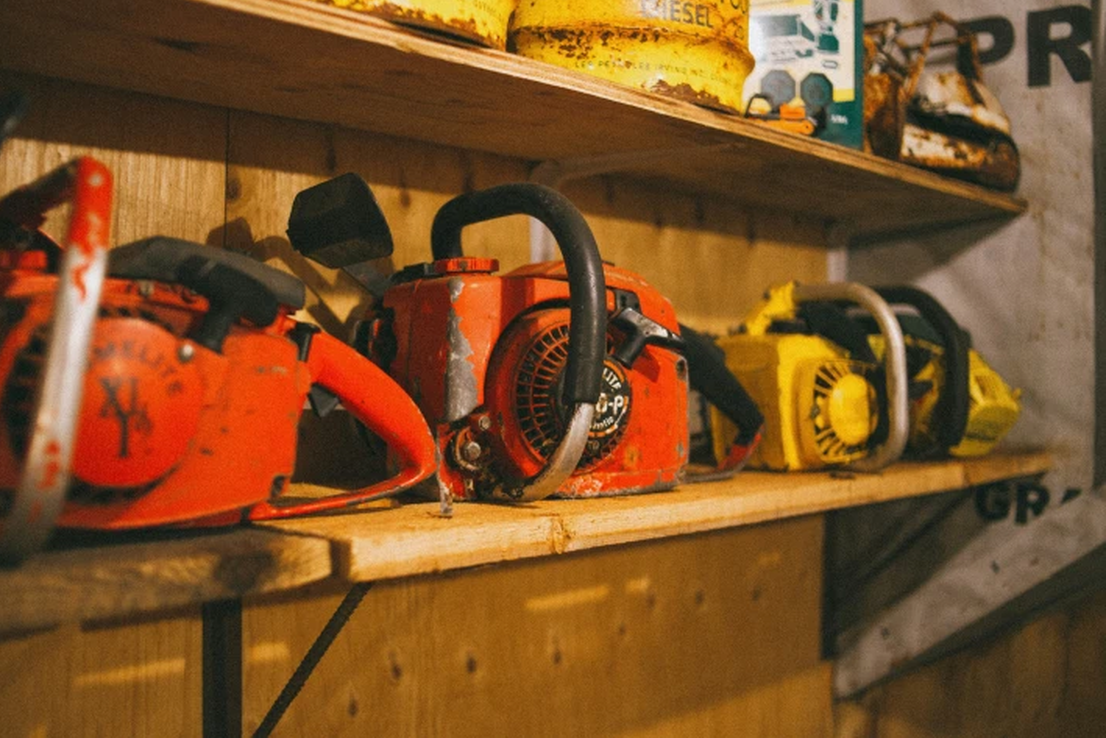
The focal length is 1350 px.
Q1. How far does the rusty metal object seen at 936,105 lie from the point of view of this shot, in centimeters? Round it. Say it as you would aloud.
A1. One hundred sixty-five centimetres.

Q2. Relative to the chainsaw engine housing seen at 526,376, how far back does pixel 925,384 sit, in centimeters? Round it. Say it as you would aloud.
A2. Thirty-eight centimetres.

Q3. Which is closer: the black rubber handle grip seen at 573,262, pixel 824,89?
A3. The black rubber handle grip seen at 573,262.

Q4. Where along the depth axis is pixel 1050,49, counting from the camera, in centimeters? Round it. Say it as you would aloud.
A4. One hundred seventy-three centimetres.

